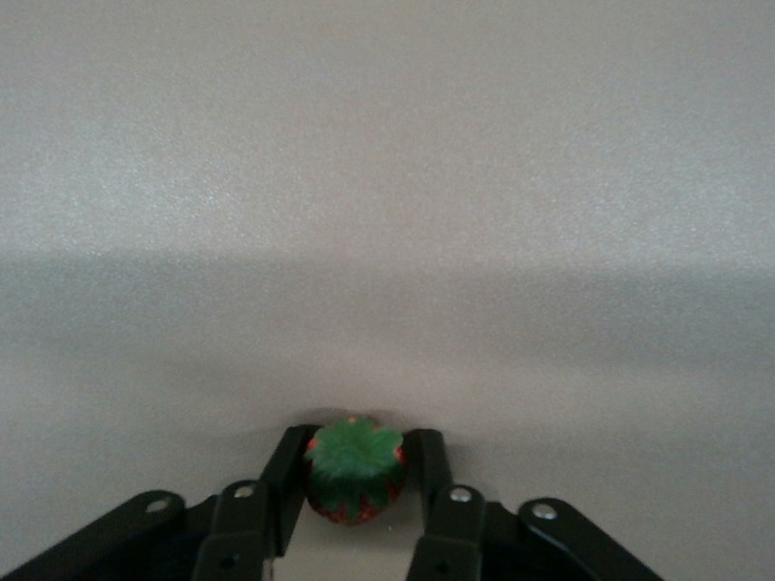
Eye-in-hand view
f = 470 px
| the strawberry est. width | 28mm |
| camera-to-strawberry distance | 135mm |
